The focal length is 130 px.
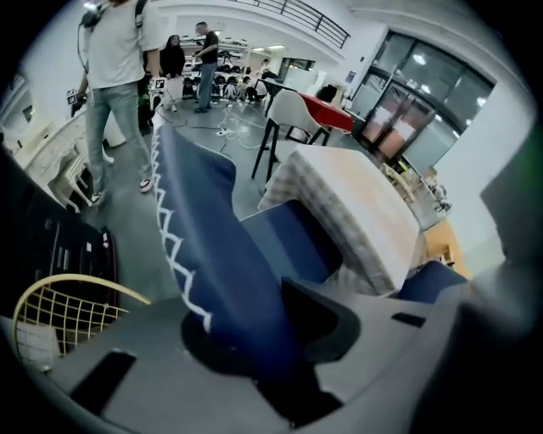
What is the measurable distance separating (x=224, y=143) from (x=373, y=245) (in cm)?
178.9

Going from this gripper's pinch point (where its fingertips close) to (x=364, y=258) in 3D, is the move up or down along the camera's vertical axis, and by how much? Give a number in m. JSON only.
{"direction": "down", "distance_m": 0.073}

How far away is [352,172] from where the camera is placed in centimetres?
48.3

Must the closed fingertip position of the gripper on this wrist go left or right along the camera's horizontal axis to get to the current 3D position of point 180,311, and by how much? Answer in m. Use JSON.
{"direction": "left", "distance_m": 0.523}

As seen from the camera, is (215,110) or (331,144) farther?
(331,144)

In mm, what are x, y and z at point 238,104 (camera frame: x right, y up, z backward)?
(-761, 2839, -2556)

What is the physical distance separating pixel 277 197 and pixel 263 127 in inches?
79.19

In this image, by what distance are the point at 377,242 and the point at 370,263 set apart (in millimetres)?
65

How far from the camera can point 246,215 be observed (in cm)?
101.3

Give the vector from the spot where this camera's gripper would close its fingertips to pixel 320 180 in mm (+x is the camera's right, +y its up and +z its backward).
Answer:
(166, 180, -300)

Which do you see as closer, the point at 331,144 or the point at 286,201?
the point at 286,201

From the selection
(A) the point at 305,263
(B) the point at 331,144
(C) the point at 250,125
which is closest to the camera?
(A) the point at 305,263

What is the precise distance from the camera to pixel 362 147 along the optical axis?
355.6 cm

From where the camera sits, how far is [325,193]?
1.337ft

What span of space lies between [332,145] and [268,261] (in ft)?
10.176

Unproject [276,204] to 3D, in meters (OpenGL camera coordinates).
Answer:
(0.039, 0.070, -0.705)

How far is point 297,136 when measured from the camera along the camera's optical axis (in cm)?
205.8

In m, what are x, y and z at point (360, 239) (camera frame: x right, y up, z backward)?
(0.273, -0.067, -0.334)

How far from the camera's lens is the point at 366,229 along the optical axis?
326mm

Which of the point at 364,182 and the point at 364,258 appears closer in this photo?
the point at 364,258

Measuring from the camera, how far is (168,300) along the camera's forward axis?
0.554m

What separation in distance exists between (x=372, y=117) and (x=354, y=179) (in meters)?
5.057

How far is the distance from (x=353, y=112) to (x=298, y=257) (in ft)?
18.747

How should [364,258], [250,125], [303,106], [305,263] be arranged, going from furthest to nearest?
[250,125] > [303,106] > [305,263] > [364,258]

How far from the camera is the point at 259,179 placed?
1.271 metres

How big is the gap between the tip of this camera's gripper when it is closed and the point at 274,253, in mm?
358

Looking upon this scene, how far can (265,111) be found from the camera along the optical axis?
2.512 metres
